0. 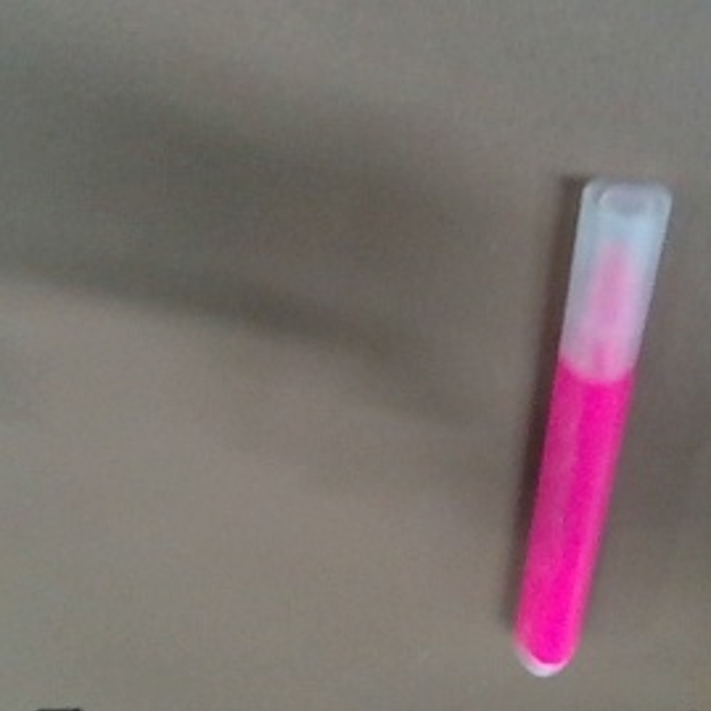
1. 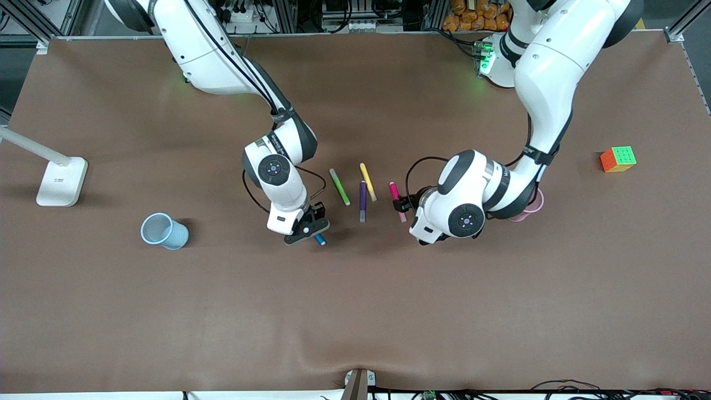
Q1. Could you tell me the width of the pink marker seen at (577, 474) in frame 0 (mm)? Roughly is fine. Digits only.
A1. 15

